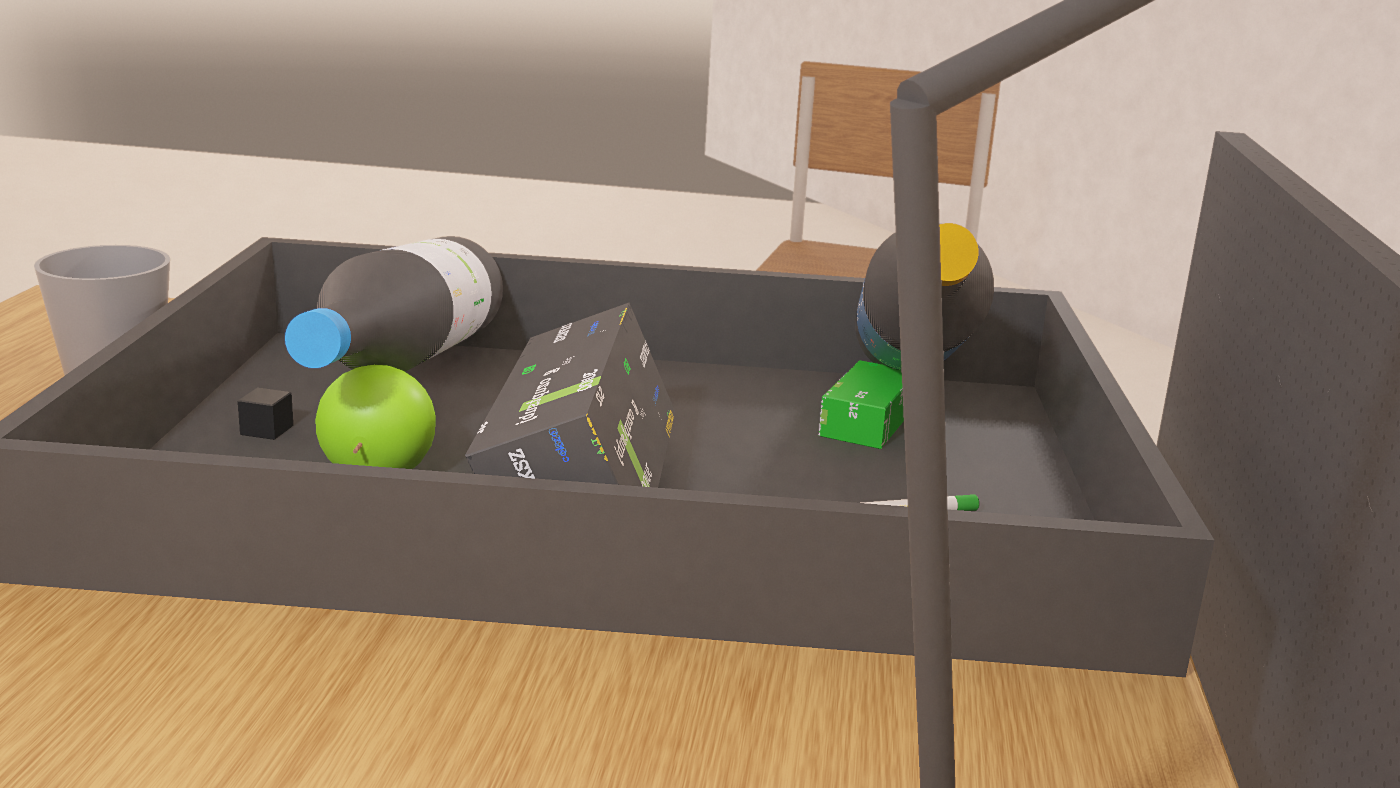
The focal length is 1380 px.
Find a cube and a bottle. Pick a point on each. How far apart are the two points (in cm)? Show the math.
Cube: pixel (265, 413), depth: about 86.4 cm
Bottle: pixel (399, 305), depth: about 80.7 cm
Difference in the image plane: about 11.6 cm
Depth difference = 86.4 - 80.7 = 5.7 cm
Total distance = sqrt(difference in the image plane^2 + depth difference^2) = sqrt(11.6^2 + 5.7^2) = 12.9 cm
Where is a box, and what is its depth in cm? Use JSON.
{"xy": [863, 406], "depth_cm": 90.0}
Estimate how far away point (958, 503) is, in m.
0.82
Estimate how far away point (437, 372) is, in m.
0.99
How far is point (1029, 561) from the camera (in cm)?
65.4
